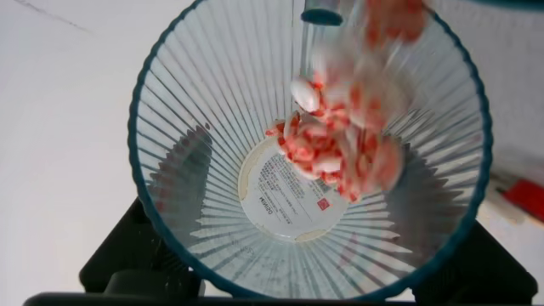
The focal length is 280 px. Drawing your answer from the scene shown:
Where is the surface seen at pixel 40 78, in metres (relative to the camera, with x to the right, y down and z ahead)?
(-0.190, -0.062, 0.228)

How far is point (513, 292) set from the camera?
0.212ft

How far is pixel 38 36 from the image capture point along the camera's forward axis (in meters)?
0.216

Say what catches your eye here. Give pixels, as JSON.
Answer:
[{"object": "cup", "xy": [204, 178]}]

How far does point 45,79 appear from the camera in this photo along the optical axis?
0.229m

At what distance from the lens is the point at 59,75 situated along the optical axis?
23.1 centimetres

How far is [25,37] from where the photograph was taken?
214 mm

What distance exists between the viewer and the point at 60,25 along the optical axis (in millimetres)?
218

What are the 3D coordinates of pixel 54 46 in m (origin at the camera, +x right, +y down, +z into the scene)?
(-0.173, -0.086, 0.222)

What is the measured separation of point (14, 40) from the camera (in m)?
0.213

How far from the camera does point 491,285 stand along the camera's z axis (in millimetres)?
65
